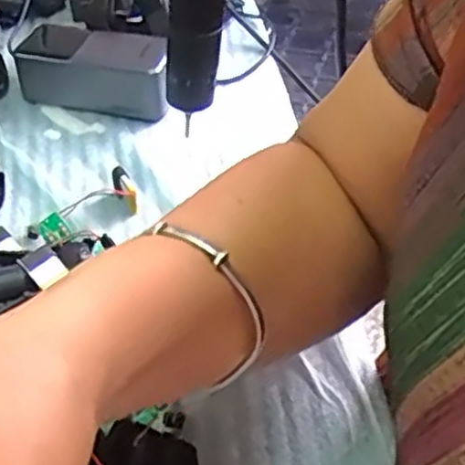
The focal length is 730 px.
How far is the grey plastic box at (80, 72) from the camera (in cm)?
59.9
